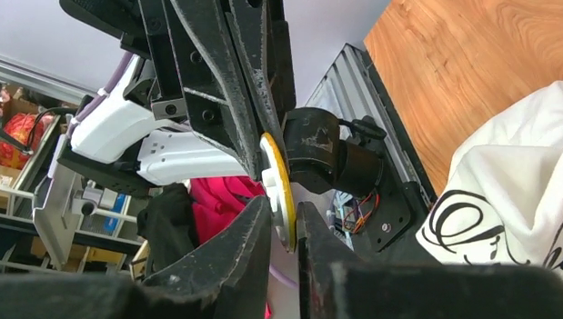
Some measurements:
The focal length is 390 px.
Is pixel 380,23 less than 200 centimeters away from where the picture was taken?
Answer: yes
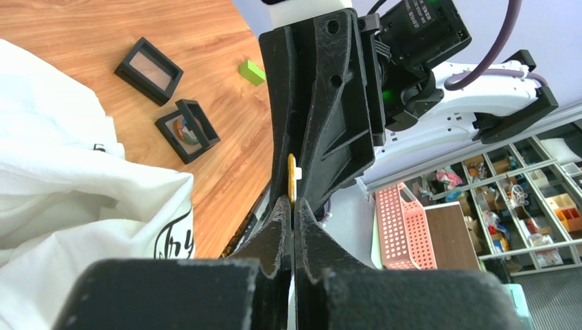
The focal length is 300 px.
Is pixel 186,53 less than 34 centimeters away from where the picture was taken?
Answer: no
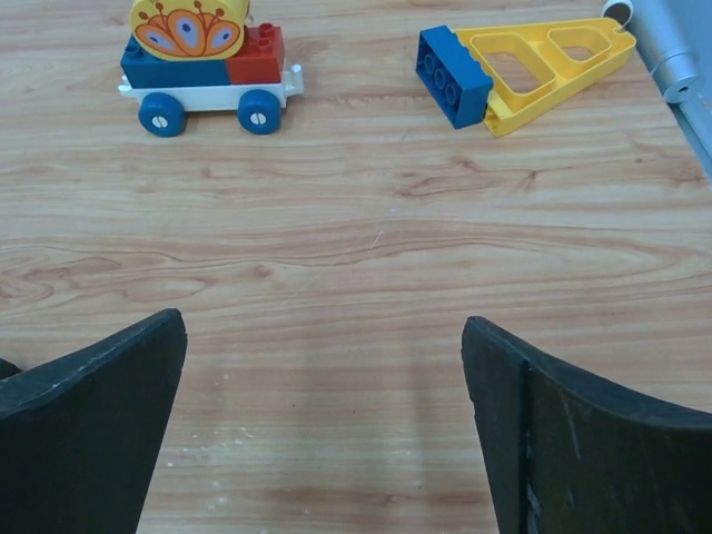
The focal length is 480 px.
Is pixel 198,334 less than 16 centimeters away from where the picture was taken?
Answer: no
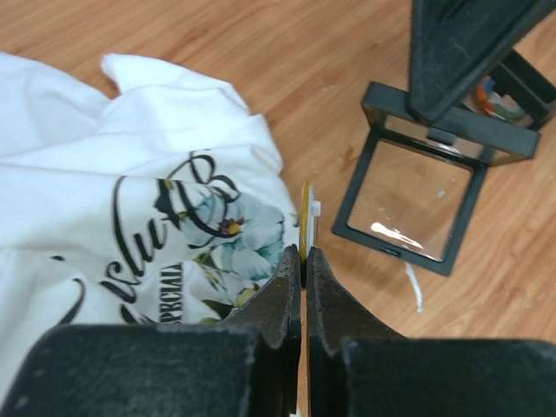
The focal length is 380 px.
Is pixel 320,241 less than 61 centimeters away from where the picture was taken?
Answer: yes
